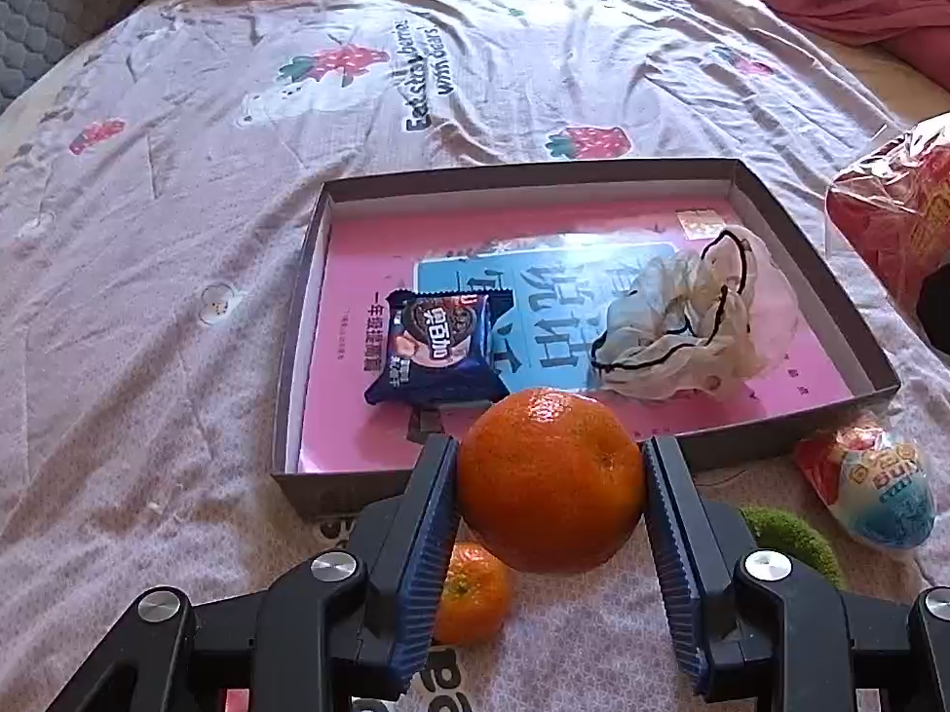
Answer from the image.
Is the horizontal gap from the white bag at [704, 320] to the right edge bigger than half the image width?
No.

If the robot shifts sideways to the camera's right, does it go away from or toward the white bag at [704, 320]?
Toward.

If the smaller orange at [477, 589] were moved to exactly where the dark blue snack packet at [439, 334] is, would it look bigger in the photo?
No.

